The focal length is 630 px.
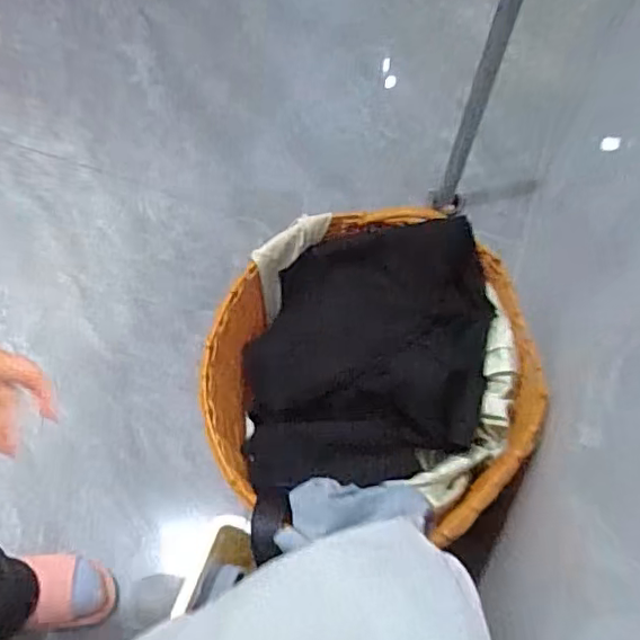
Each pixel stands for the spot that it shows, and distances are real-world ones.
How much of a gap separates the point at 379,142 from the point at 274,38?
414 mm

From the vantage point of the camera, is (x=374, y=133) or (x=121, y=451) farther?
(x=374, y=133)

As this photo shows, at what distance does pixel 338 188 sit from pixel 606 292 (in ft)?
1.927

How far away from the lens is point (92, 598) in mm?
942

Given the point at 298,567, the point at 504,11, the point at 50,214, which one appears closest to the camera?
the point at 298,567

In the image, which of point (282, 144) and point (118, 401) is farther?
point (282, 144)

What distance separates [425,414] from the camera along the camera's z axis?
2.320 ft

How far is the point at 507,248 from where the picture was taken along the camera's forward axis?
1.332 metres

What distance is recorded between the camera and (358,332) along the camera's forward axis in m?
0.802

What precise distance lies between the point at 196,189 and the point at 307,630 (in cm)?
104.8

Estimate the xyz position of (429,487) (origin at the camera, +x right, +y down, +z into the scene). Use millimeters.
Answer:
(126, 192, 725)

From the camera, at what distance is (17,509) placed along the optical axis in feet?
3.453

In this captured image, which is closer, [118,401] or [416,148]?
[118,401]

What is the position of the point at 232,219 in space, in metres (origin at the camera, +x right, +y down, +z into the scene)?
(-0.184, -0.213, 1.334)

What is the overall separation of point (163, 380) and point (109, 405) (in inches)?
4.17

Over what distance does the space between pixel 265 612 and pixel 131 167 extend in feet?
3.710

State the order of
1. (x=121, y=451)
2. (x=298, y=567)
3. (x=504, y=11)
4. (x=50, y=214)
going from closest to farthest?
(x=298, y=567) → (x=504, y=11) → (x=121, y=451) → (x=50, y=214)

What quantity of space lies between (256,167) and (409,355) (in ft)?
2.716

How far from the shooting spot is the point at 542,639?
3.195 ft

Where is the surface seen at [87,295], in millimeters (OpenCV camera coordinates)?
(-463, -48, 1260)

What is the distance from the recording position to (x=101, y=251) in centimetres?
130.4

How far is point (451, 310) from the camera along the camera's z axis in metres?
0.787

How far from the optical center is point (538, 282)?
1.291 meters
